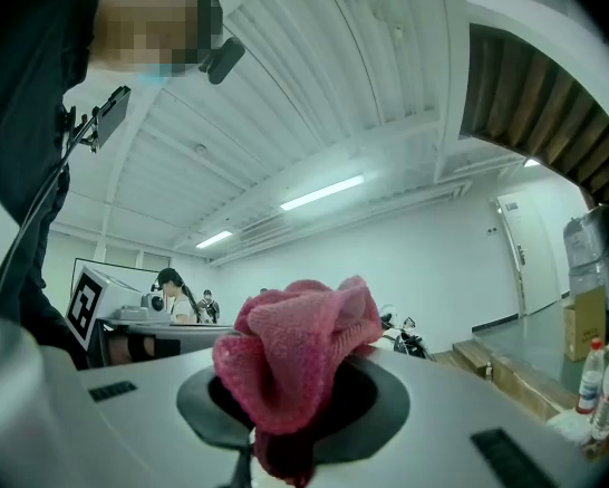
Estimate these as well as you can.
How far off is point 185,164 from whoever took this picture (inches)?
approximately 70.6 in
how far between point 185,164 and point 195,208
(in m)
approximately 1.058 m
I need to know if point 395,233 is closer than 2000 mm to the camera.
no
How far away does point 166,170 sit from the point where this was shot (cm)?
approximately 176.7 cm
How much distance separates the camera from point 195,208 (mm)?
approximately 2679 mm
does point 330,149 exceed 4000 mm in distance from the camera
no
